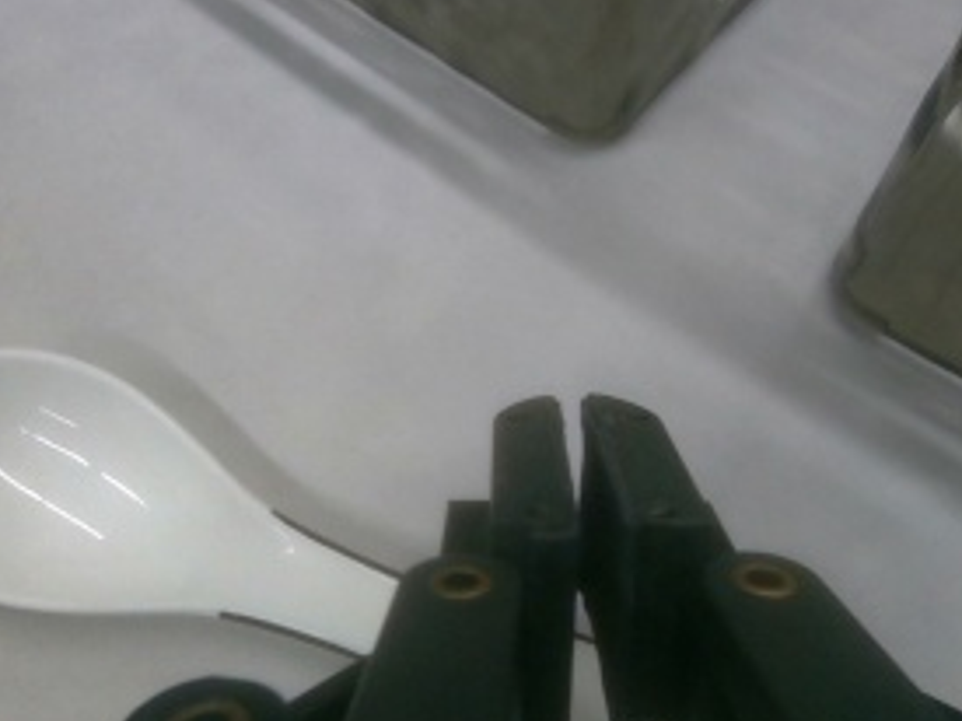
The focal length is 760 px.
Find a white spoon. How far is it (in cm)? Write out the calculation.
Pixel: (47, 495)
Edges: (117, 610), (145, 398)
Apparent span = sqrt((145 - 117)^2 + (610 - 398)^2) = 214 px
Real span: about 3.6 cm
Distance from the camera = focal length * real span / apparent span = 760 * 3.6 / 214 = 12.8 cm
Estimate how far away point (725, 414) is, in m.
0.139
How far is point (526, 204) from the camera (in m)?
0.158
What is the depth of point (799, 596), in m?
0.068
